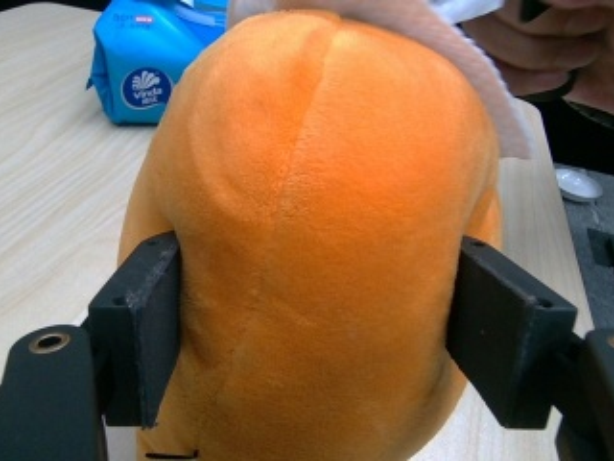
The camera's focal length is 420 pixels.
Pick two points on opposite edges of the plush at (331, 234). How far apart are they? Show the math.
Actual span ≈ 9.4 cm
Edge pixels: (121, 234), (497, 234)
Apparent span = 497 - 121 = 376 px
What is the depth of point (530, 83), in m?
0.179
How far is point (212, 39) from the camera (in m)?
0.285
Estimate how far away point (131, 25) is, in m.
0.278
